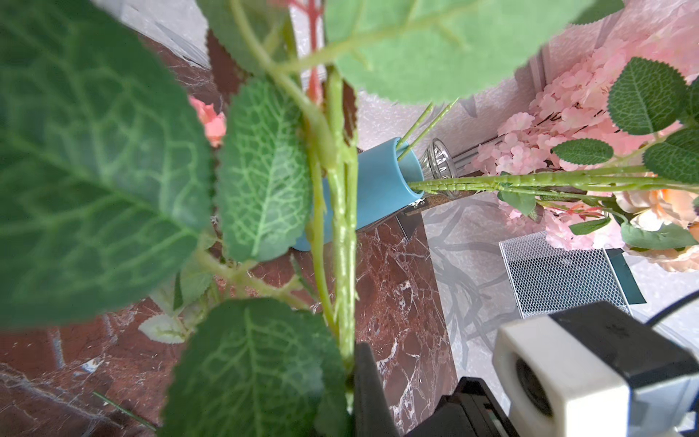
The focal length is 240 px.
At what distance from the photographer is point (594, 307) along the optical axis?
0.092m

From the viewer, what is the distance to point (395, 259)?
2.022 feet

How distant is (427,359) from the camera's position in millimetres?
596

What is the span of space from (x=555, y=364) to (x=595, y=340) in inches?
0.65

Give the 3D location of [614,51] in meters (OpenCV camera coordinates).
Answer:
(0.473, -0.276, 0.433)

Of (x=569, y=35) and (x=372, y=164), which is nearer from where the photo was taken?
(x=372, y=164)

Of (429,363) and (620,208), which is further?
(429,363)

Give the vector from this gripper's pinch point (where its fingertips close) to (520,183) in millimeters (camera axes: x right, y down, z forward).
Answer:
(148, -78, 116)

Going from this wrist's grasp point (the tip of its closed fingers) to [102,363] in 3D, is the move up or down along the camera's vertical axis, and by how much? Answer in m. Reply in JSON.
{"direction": "down", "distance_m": 0.070}

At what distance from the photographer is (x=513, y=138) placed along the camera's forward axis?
51.1 cm

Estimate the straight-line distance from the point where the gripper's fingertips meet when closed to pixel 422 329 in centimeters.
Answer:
59.7

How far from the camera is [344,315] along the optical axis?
77mm

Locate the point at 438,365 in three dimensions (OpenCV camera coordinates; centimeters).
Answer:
(23.1, 35.5, 62.5)

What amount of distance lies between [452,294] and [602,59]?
620 mm

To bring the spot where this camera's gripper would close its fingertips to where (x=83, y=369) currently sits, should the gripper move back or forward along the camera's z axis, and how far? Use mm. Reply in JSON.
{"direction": "forward", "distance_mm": 110}

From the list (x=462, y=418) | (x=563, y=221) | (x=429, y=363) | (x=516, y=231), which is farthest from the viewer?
(x=516, y=231)

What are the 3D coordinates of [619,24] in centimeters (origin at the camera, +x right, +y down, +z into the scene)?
(49.4, -32.8, 44.4)

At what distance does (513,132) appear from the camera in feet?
1.690

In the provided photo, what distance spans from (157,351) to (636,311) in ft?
2.791

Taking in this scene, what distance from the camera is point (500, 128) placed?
536 millimetres

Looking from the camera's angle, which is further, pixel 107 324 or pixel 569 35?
pixel 569 35

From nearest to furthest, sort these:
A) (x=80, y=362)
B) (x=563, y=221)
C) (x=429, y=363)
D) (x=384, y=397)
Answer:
(x=384, y=397)
(x=80, y=362)
(x=563, y=221)
(x=429, y=363)

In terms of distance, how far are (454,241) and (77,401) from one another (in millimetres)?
840

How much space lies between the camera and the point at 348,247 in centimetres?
7.0

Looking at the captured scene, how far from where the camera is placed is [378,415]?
0.198 ft

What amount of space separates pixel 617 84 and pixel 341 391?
0.222 m

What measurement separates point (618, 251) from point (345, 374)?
0.748 meters
